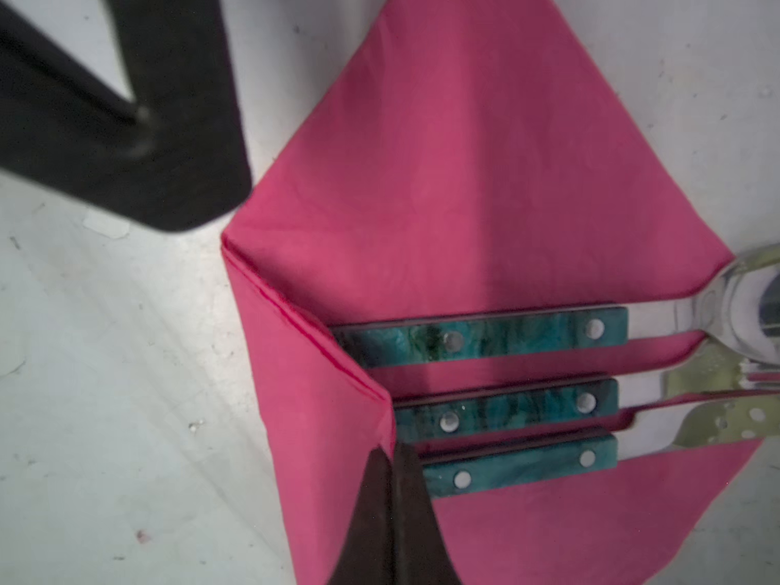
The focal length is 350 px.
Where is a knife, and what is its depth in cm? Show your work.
Position in the image: (688, 425)
Endpoints: (650, 409), (658, 453)
Size in the image = √((658 − 650)² + (453 − 409)²) = 45 px
Physical size ≈ 1.7 cm
Depth = focal length × physical size ÷ size in the image = 350 × 1.7 ÷ 45 = 13.2 cm
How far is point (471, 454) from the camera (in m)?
0.121
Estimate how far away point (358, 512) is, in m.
0.070
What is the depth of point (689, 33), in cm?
11.2
